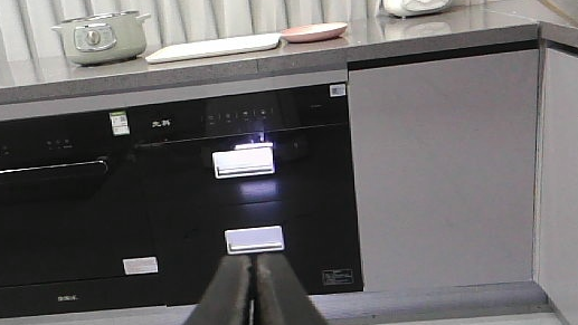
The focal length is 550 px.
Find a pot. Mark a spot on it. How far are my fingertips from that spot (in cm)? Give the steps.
Where the fingertips would meet: at (252, 296), depth: about 12.0 cm
Pot: at (102, 38), depth: about 161.2 cm
Forward = object depth - fingertip depth = 161.2 - 12.0 = 149.2 cm
Right of the fingertips: about -43.5 cm
Down from the fingertips: about -37.9 cm
Straight-line distance = sqrt(forward^2 + right^2 + down^2) = sqrt(149.2^2 + (-43.5)^2 + (-37.9)^2) = 160.0 cm
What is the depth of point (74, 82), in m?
1.462
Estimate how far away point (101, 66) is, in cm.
162.0
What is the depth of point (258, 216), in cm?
156.7
